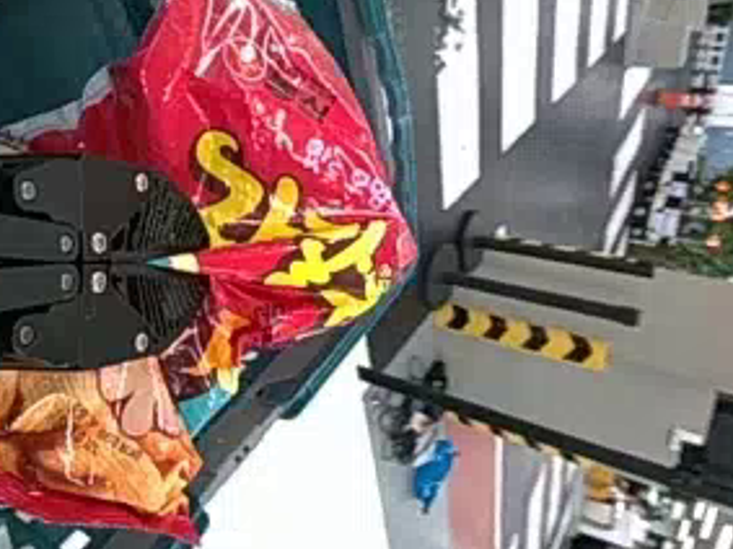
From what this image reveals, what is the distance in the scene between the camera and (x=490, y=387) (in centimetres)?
274.5

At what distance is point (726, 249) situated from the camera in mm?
9193

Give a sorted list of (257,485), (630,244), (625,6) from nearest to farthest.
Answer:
1. (257,485)
2. (625,6)
3. (630,244)

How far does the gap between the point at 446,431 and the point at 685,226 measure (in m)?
8.00

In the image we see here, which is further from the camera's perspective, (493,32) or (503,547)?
(503,547)

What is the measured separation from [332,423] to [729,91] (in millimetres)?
13470

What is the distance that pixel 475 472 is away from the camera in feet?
13.23

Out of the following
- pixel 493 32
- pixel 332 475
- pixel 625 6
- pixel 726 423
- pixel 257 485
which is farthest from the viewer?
pixel 625 6

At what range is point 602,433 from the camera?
99.13 inches

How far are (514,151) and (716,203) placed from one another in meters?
7.94

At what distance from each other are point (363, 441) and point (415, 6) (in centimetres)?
175.3

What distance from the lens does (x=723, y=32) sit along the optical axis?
1079.1 centimetres

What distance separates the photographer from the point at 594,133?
4.97m

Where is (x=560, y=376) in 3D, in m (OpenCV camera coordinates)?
(0.868, 0.457, 2.486)

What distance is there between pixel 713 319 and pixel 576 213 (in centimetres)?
276.1

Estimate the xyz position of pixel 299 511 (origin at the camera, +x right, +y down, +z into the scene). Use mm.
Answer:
(-68, 242, 580)

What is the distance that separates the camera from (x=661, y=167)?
31.024ft

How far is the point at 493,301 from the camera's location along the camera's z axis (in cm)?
268.1

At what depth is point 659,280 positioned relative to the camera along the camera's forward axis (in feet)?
8.91

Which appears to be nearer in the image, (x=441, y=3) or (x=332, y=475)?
(x=332, y=475)

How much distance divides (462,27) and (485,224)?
3.614 feet

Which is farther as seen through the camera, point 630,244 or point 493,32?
point 630,244

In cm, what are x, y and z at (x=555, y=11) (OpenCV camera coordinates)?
(115.5, -160.9, 333.9)
